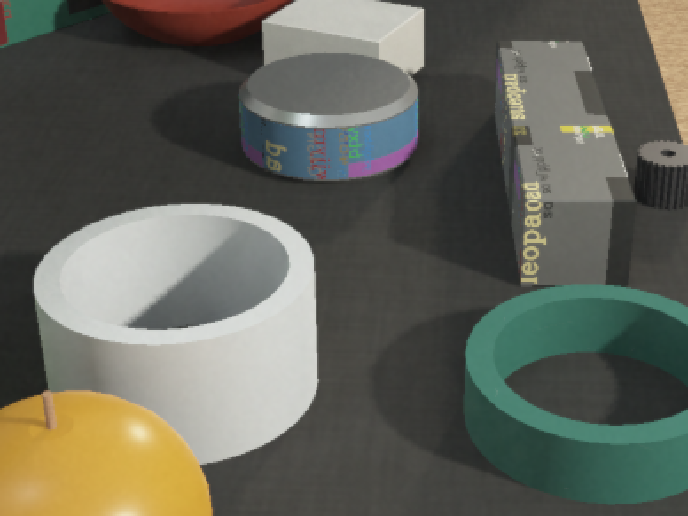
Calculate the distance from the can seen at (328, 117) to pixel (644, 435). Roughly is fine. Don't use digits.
twenty-four centimetres
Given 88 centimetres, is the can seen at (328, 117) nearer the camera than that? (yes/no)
yes
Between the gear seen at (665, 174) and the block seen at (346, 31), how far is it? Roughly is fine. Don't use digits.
twenty centimetres
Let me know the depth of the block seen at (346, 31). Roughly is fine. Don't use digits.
sixty-nine centimetres
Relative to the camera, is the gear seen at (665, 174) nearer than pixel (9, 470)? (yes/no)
no
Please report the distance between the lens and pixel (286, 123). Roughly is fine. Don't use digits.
sixty centimetres
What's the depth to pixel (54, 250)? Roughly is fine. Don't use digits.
forty-seven centimetres
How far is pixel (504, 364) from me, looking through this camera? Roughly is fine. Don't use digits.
forty-seven centimetres
